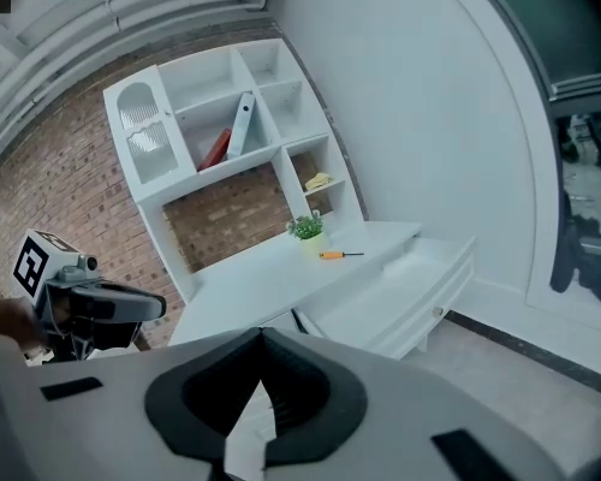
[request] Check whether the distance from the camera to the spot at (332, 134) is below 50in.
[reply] yep
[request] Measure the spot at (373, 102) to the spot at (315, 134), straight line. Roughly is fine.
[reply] 16in
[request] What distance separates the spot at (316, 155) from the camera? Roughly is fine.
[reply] 41in
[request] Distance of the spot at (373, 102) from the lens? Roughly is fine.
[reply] 34in
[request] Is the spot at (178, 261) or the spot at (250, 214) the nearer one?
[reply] the spot at (178, 261)
